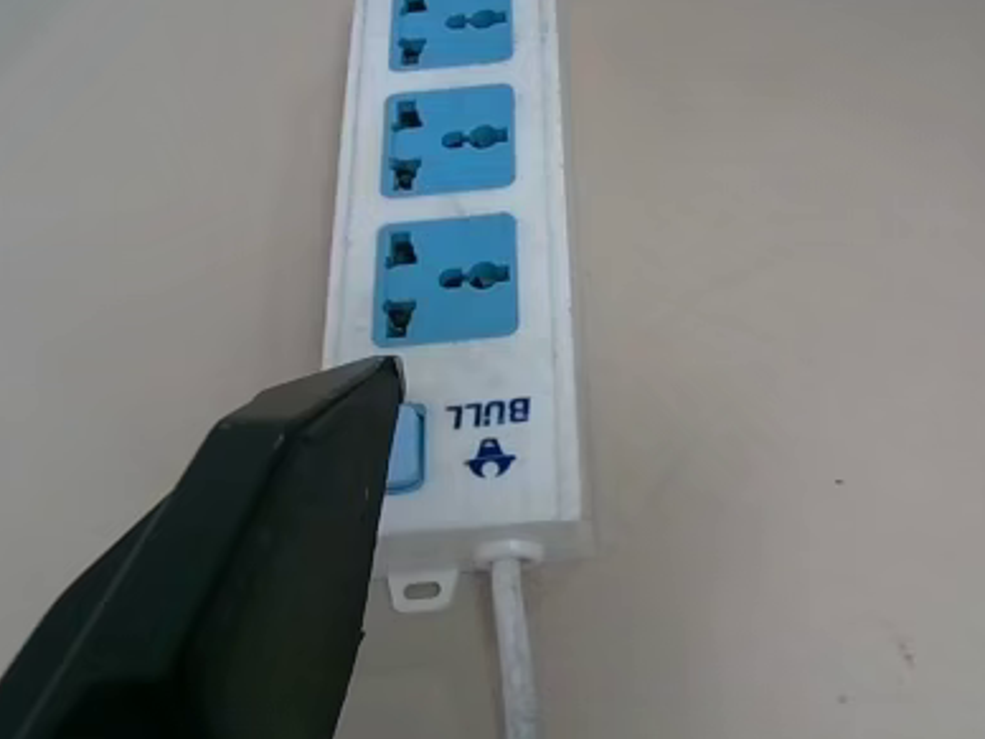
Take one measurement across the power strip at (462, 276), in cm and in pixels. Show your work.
True size ≈ 5.4 cm
Endpoints: (331, 285), (569, 269)
Size in the image = sqrt((569 - 331)^2 + (285 - 269)^2) = 239 px
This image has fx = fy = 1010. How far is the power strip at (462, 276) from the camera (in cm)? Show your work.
Distance from the camera = focal length * true size / size in the image = 1010 * 5.4 / 239 = 22.8 cm
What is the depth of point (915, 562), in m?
0.231
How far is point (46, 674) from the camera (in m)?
0.059
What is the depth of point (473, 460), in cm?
20.7
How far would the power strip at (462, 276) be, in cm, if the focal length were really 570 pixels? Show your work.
Distance from the camera = focal length * true size / size in the image = 570 * 5.4 / 239 = 12.9 cm
